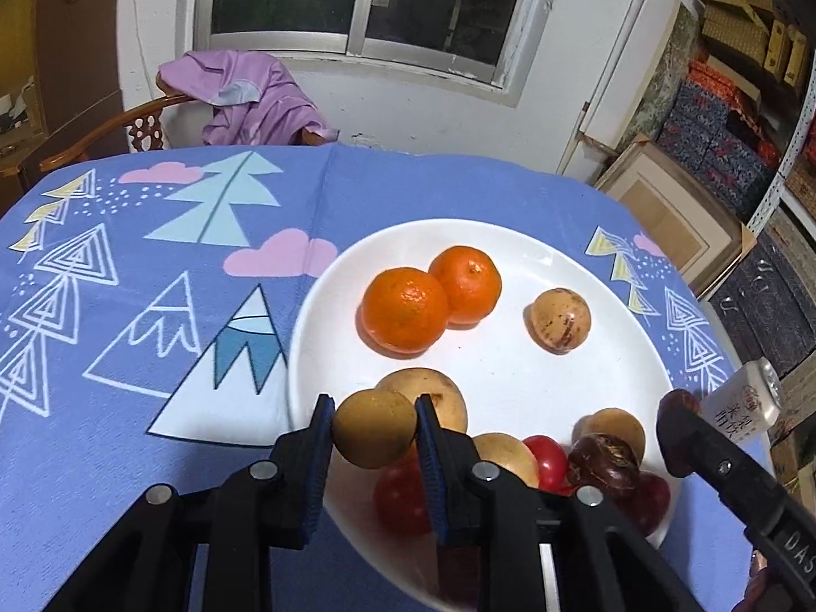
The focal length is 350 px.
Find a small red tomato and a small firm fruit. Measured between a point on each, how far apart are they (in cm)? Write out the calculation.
Small red tomato: pixel (549, 454), depth: about 13.9 cm
Small firm fruit: pixel (373, 428), depth: about 10.4 cm
Gap across the image: about 8.7 cm
Depth gap = 13.9 - 10.4 = 3.5 cm
Total distance = sqrt(gap across the image^2 + depth gap^2) = sqrt(8.7^2 + 3.5^2) = 9.4 cm
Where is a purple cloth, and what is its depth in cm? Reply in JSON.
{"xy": [263, 106], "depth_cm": 67.2}
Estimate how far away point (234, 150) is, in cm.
32.4
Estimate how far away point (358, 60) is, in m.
0.920
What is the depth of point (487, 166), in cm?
39.0
